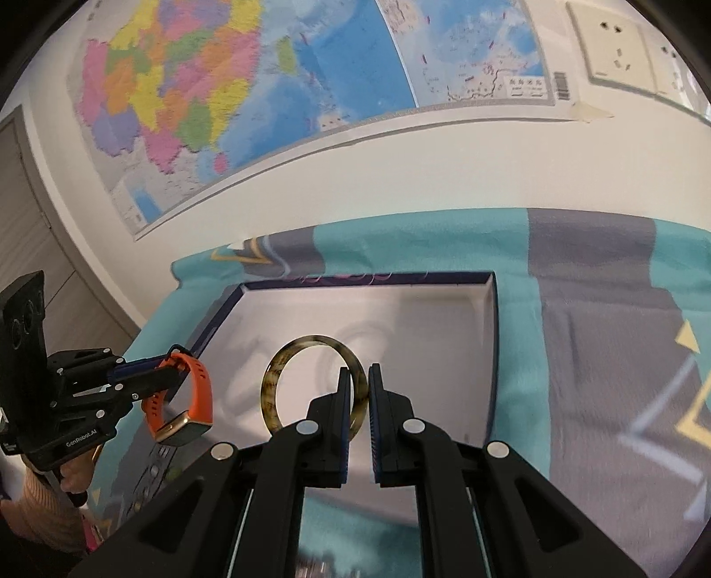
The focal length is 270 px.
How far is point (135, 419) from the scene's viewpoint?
26.2cm

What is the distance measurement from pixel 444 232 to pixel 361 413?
0.214 meters

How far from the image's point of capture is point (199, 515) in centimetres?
4.0

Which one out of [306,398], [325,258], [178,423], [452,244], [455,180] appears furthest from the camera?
[325,258]

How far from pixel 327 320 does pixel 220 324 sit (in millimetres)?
145

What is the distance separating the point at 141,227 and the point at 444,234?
701 millimetres

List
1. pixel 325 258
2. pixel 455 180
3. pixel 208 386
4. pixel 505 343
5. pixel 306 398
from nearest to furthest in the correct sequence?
pixel 208 386
pixel 505 343
pixel 306 398
pixel 455 180
pixel 325 258

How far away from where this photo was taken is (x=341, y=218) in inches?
12.89

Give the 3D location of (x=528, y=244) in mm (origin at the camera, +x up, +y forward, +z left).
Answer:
(65, 235, -176)

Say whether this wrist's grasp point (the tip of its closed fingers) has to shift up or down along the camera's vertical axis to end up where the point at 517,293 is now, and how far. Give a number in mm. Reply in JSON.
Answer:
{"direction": "up", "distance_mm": 48}

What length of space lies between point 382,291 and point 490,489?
210 millimetres

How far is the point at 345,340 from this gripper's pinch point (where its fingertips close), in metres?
0.115

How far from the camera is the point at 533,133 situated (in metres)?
0.173

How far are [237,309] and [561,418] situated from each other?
13.96 inches

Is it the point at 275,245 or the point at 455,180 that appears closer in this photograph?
the point at 455,180

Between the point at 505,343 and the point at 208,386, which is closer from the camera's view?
the point at 208,386

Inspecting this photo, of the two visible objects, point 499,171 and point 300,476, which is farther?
point 499,171

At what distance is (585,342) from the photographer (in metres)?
0.153

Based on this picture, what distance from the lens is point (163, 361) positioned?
16.2 cm

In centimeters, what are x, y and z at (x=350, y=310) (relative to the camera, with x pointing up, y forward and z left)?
(-0.3, 26.6, 0.6)

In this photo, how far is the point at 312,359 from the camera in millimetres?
240

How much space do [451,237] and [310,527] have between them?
28.8cm

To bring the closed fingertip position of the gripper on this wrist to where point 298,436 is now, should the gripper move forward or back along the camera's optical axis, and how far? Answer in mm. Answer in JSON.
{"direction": "back", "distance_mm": 57}

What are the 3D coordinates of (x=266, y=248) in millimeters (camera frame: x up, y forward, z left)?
(88, 382, 134)

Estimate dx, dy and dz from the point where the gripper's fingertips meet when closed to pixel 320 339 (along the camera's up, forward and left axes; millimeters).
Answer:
(20, 9, 20)

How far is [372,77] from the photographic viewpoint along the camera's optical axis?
18.9cm

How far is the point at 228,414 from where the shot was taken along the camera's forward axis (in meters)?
0.225
